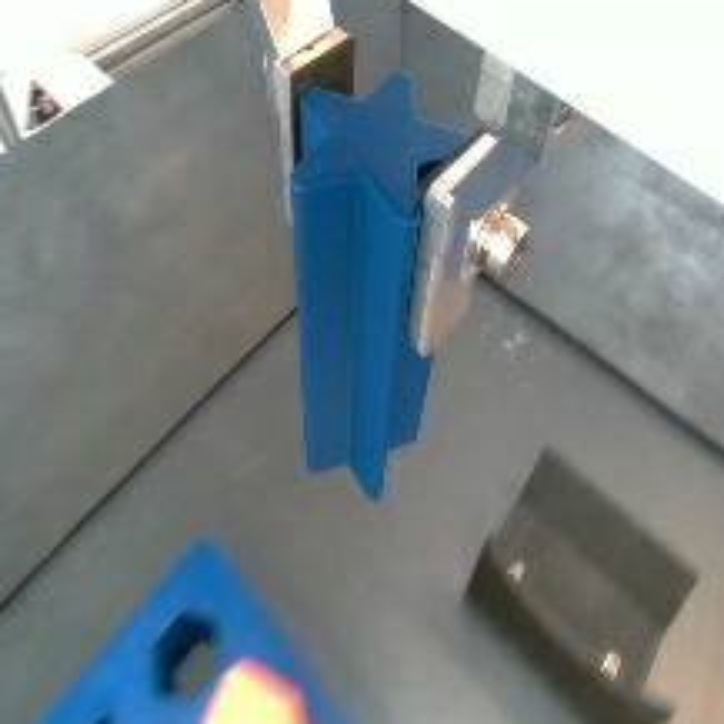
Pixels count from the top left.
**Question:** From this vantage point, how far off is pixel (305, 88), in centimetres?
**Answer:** 13.7 centimetres.

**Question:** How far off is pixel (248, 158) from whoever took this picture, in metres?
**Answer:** Pixel (248, 158) sits about 0.489 metres away.

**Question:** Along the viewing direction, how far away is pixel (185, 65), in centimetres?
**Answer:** It's 45.4 centimetres away.

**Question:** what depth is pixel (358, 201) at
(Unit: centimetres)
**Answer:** It's about 12.1 centimetres away.

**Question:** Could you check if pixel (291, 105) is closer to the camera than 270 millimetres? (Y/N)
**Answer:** Y.

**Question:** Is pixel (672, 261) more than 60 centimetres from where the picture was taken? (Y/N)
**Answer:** N.

